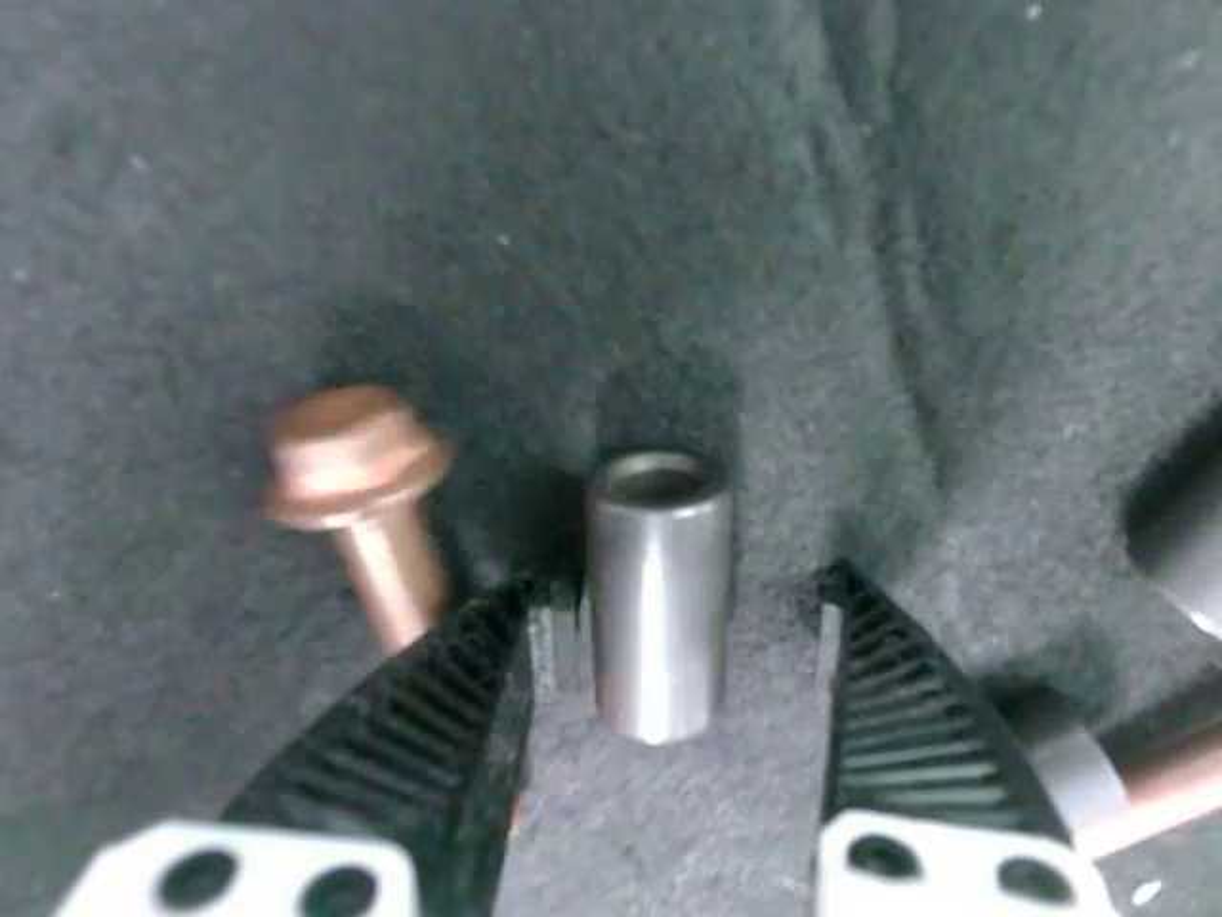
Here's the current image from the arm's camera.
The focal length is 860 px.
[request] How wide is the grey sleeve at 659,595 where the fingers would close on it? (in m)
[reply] 0.018 metres
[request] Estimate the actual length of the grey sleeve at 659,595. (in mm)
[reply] 39 millimetres
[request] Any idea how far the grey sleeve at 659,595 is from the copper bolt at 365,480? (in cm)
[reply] 3.8 centimetres
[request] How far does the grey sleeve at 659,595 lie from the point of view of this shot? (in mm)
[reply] 105 millimetres
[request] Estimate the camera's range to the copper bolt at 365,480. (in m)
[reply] 0.105 metres
